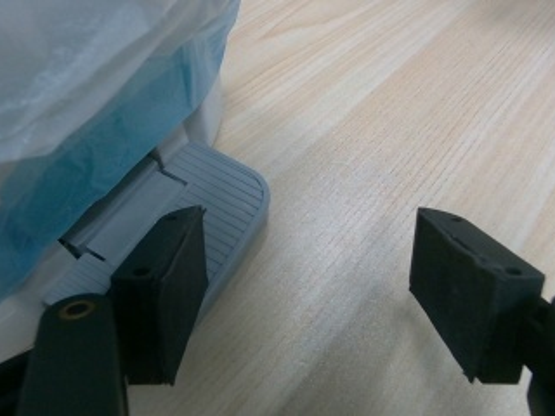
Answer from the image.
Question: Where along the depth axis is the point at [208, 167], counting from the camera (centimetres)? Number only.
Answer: 13.4

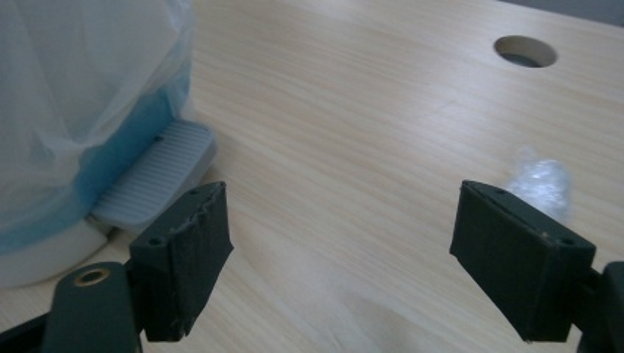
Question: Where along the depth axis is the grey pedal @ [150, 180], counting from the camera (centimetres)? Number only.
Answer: 16.4

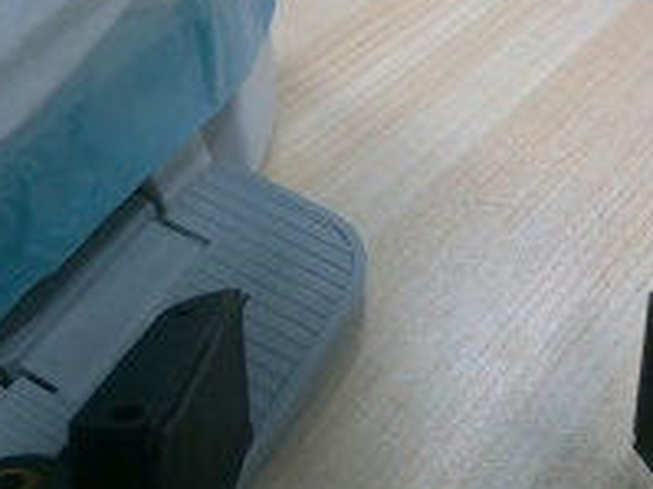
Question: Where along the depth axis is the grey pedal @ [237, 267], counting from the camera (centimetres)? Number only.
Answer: 13.1

